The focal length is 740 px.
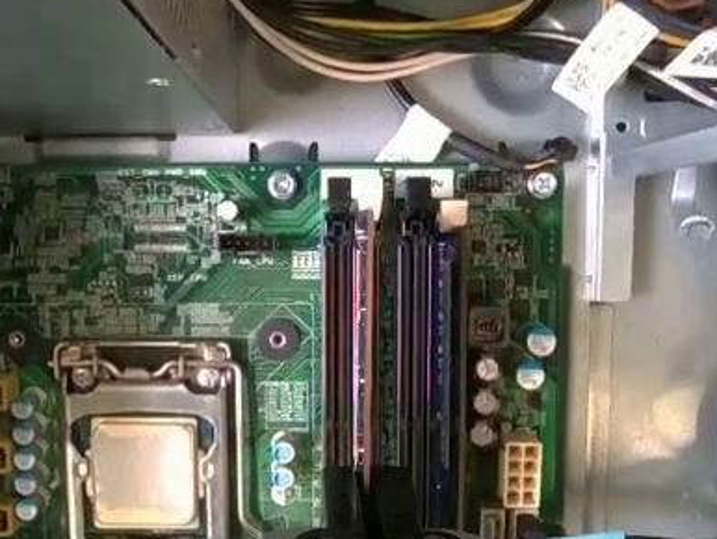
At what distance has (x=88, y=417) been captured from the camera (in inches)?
7.96

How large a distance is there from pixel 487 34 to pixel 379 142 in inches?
1.63

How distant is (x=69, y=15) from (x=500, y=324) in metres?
0.143

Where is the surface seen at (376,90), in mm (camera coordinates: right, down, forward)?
(5, -51, 214)

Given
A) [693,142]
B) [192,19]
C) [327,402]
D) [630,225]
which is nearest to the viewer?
[192,19]

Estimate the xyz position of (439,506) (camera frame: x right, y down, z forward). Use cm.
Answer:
(2.1, 6.3, 19.5)

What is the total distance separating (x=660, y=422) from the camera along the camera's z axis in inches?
9.20

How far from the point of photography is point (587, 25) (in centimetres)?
21.6

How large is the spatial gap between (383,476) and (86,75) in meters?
0.098

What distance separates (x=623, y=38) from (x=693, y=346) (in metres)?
0.102

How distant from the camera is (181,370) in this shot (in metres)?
0.203

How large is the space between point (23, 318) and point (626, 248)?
0.574ft

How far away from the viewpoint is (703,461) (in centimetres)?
23.5

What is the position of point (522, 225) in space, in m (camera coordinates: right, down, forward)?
(0.046, -0.012, 0.211)

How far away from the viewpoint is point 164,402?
8.00 inches

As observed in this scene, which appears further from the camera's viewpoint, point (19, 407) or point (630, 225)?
point (630, 225)

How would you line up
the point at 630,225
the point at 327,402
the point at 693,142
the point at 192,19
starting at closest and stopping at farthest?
the point at 192,19, the point at 693,142, the point at 327,402, the point at 630,225

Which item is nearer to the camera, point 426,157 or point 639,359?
point 426,157

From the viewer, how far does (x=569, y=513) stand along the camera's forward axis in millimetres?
229

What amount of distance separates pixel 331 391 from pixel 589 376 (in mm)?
84

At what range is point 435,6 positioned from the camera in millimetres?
215

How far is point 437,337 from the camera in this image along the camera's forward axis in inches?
7.81

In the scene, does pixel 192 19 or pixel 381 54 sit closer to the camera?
pixel 192 19
